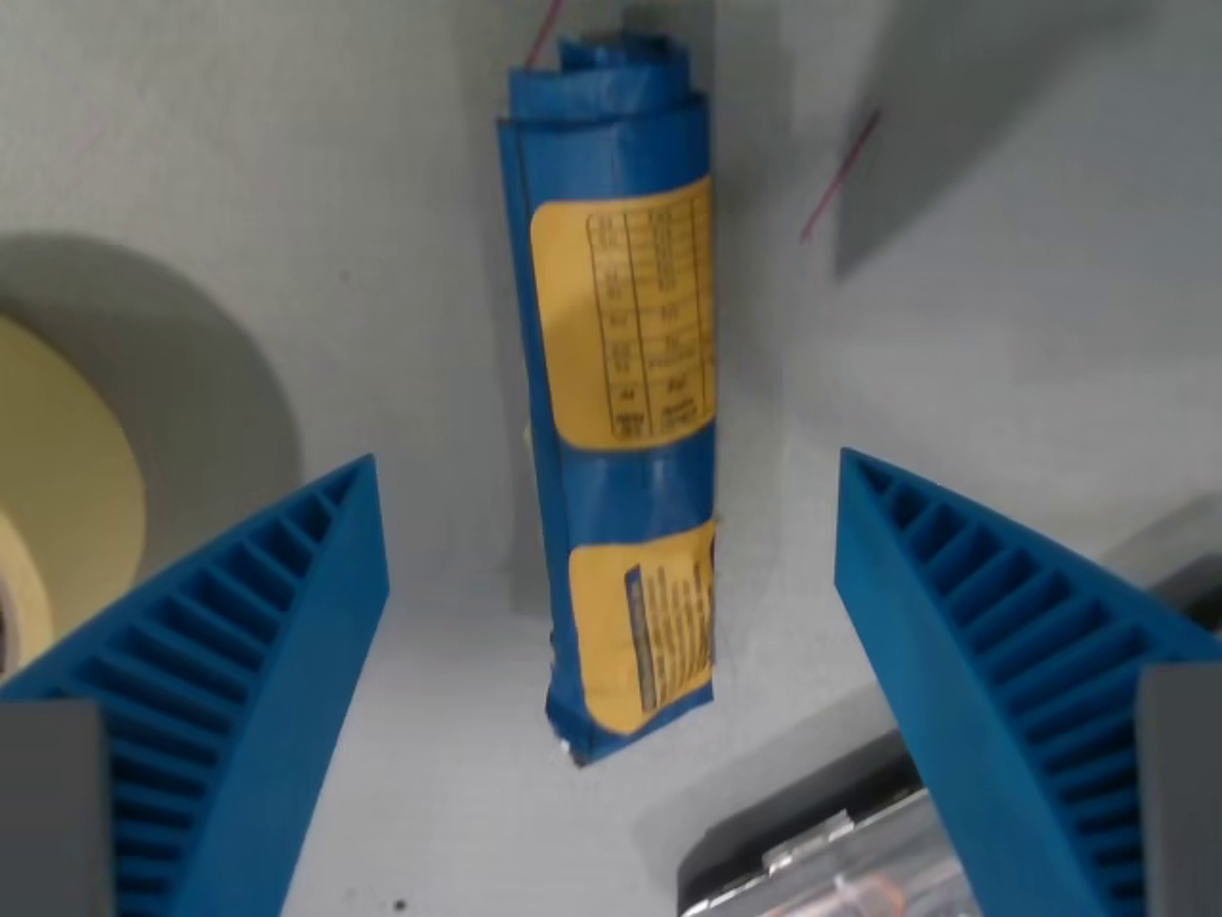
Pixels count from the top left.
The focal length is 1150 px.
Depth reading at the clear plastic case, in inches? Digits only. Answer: 11.4
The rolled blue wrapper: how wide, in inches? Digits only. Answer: 1.5
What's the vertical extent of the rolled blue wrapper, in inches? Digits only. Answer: 1.3
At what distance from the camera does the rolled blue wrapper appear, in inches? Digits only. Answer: 7.8
